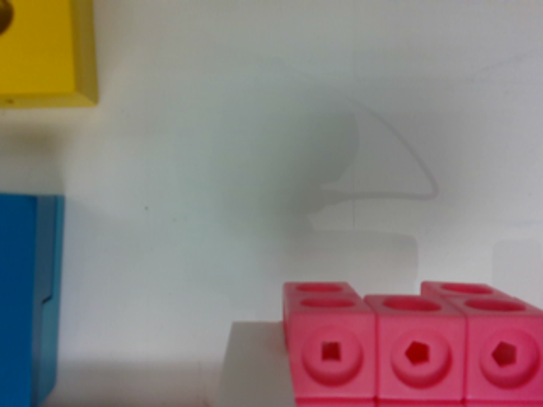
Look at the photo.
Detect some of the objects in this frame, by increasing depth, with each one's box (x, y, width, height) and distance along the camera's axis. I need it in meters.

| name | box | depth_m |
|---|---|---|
| yellow plastic block | [0, 0, 98, 109] | 0.160 |
| blue plastic block | [0, 195, 64, 212] | 0.162 |

